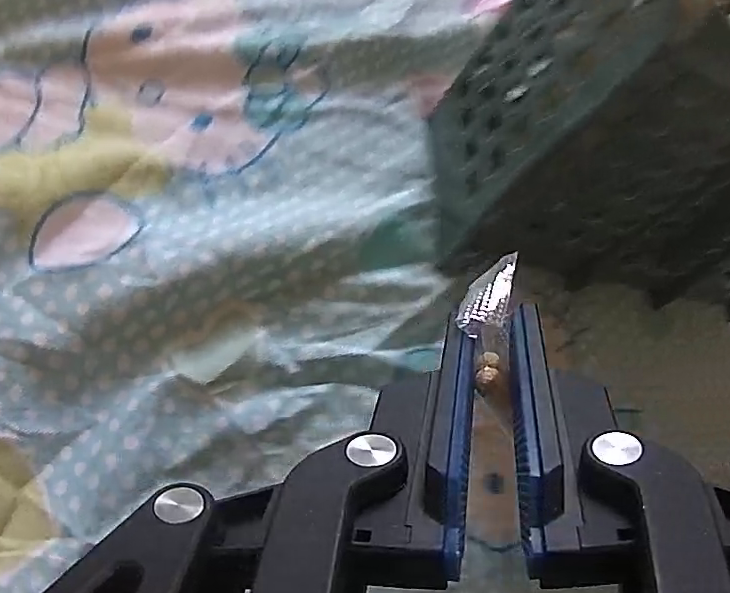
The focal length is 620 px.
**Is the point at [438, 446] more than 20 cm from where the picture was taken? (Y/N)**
N.

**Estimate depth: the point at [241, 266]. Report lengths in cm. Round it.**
I'd estimate 17 cm.

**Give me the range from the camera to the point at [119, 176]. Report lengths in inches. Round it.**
It's 7 in away.

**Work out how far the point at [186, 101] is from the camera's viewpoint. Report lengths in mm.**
Around 187 mm.

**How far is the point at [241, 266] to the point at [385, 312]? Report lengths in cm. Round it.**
It comes to 5 cm.

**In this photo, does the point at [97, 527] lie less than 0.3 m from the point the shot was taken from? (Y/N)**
Y.

